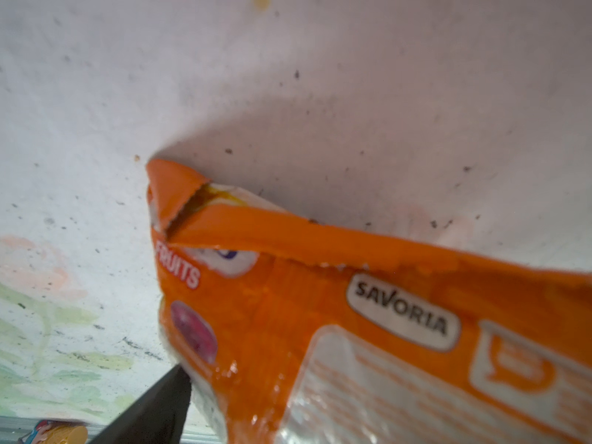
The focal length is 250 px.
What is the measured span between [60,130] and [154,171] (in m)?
0.029

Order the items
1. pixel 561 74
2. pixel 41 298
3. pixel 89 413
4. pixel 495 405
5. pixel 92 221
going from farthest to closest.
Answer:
pixel 89 413 → pixel 41 298 → pixel 92 221 → pixel 561 74 → pixel 495 405

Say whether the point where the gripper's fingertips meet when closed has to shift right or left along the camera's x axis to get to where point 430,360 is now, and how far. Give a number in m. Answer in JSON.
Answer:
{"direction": "right", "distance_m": 0.023}

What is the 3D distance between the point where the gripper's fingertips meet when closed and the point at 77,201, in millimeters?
103

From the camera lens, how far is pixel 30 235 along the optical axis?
107 mm

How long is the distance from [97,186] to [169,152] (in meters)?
0.032

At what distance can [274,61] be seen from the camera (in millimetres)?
64

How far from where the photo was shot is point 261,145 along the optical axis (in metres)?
0.077

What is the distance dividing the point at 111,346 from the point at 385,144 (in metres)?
0.199

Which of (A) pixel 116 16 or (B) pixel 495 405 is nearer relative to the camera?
(B) pixel 495 405

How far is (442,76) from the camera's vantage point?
0.208 ft

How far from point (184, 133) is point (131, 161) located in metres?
0.022

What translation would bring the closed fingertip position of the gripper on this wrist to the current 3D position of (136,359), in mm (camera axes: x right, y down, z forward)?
(-115, 35, 84)

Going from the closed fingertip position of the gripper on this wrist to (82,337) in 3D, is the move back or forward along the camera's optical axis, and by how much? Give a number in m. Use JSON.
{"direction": "forward", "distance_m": 0.068}

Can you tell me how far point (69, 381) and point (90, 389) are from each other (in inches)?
0.73

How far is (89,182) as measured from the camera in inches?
3.51

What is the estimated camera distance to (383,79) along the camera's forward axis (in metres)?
0.065

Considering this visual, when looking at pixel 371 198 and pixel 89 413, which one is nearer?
pixel 371 198

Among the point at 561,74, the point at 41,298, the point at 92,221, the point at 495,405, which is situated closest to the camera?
the point at 495,405

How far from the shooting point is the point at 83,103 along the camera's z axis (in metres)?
0.074

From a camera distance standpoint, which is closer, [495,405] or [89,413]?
[495,405]

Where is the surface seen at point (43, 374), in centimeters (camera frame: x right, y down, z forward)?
(-20.0, 11.3, 20.0)

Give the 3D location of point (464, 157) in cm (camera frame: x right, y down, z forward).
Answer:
(5.2, -1.8, 7.5)

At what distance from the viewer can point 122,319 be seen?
14.4 cm

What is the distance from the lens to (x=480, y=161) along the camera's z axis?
7.6 cm

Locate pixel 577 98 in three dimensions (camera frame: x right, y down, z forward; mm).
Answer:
(74, -30, 64)

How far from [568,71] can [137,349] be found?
0.231 m
